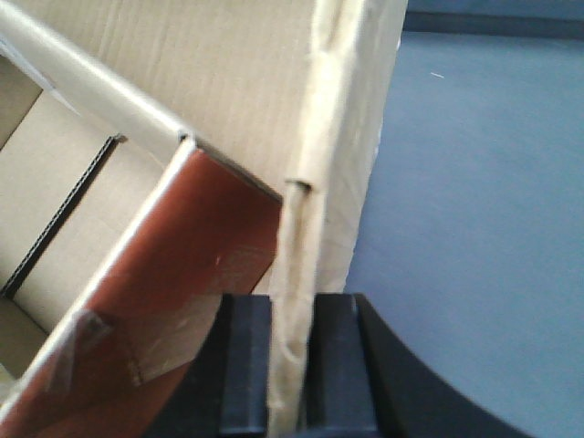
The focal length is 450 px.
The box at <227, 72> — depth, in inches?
About 11.5 inches.
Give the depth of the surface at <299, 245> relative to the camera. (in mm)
About 92 millimetres.
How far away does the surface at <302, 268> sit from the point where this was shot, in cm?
About 9.2 centimetres.
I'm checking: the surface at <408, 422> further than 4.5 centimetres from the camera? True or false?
True.
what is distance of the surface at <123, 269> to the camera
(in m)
About 0.130 metres.
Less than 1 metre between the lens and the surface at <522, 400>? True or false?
True.
